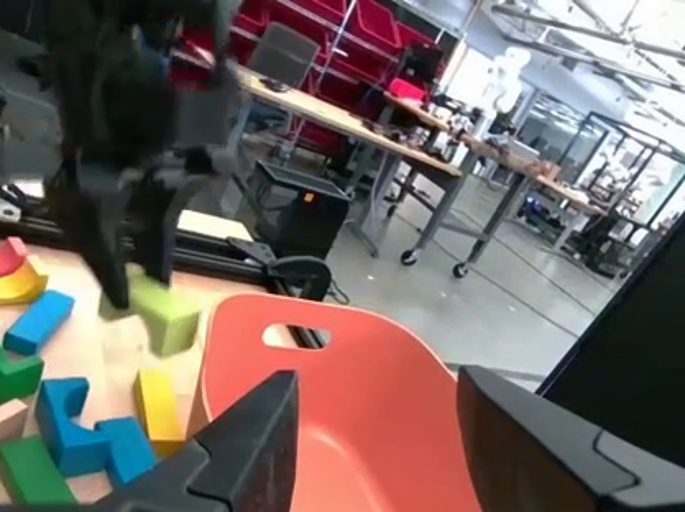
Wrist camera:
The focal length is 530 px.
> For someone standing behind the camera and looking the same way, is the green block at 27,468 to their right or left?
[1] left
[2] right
1
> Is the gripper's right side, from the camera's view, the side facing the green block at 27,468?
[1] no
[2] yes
1
